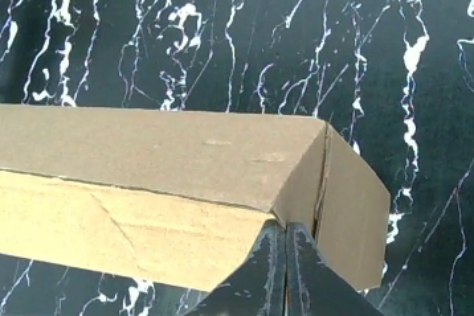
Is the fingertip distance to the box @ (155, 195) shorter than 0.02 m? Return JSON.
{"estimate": false}
